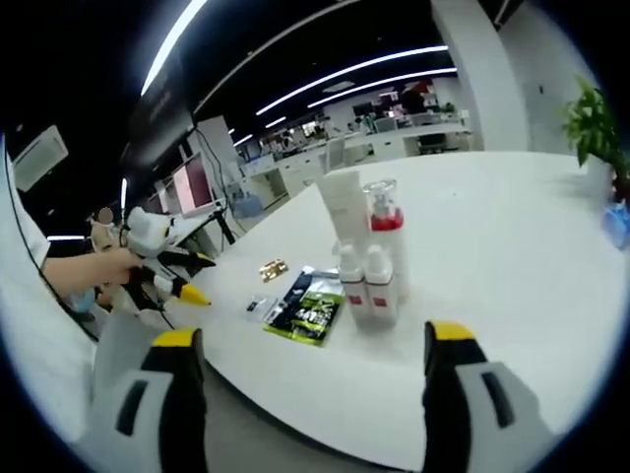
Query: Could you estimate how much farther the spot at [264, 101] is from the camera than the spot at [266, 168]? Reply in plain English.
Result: Around 2.6 ft deeper.
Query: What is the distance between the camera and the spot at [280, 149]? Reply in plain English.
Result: Approximately 16.9 ft.
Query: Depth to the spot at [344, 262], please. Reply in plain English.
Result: Roughly 0.7 ft from the viewpoint.
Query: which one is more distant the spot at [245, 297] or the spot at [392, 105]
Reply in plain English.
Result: The spot at [392, 105] is the more distant one.
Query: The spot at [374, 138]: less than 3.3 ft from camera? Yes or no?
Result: no
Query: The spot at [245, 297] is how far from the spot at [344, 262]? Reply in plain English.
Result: Looks like 0.9 ft.
